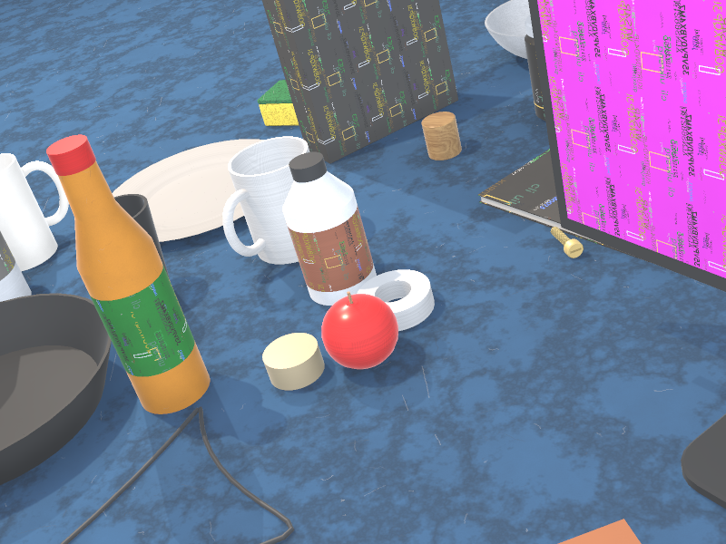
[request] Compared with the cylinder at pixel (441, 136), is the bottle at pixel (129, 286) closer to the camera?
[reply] yes
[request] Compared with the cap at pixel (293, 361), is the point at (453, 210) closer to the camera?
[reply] no
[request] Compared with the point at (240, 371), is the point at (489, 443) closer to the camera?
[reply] yes
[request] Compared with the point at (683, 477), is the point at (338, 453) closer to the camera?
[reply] no
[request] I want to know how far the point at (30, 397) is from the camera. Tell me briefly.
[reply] Roughly 33 inches.
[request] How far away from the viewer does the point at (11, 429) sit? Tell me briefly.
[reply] 31 inches from the camera.
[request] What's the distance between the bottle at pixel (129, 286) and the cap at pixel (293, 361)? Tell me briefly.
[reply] Around 6 inches.
